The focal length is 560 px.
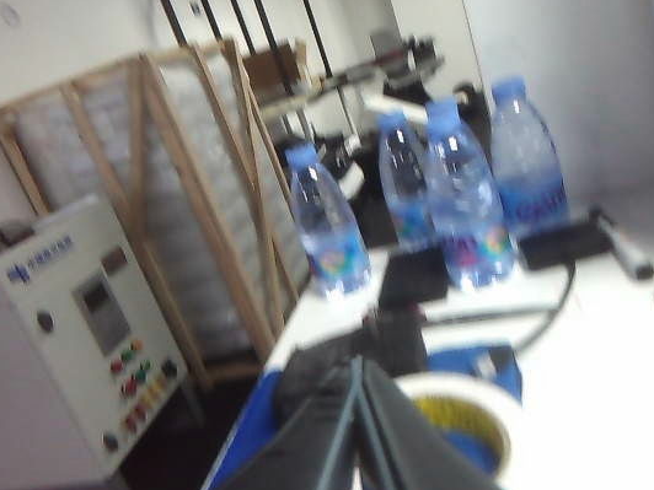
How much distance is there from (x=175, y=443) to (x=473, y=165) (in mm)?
1851

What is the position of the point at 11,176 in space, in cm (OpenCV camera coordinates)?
(-136.1, -29.9, 249.2)

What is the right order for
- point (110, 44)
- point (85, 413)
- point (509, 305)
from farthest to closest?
point (110, 44)
point (85, 413)
point (509, 305)

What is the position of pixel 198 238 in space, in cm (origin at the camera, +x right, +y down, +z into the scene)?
(-50.3, -2.5, 221.6)

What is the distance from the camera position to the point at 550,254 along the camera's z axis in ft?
1.718

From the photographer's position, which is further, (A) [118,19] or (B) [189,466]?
(A) [118,19]

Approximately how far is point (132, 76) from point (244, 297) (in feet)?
2.951

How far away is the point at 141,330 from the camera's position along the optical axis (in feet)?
6.944

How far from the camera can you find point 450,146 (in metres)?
0.521

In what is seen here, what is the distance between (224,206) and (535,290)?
5.749 feet

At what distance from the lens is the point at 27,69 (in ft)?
8.611

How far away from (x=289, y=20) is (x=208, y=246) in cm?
203.3

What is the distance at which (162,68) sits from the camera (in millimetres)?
2026

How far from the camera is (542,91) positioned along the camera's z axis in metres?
0.630

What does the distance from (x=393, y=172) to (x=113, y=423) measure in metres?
1.608

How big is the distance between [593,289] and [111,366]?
5.853 feet

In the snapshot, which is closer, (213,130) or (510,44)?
(510,44)

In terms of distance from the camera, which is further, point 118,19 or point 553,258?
point 118,19

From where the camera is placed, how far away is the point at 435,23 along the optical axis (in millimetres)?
3197

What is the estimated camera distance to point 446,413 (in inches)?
13.38

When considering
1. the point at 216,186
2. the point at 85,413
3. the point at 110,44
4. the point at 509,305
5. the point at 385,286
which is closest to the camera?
the point at 509,305

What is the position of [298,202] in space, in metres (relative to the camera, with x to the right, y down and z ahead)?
(-0.033, -0.049, 0.635)

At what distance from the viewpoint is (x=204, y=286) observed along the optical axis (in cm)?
230.5
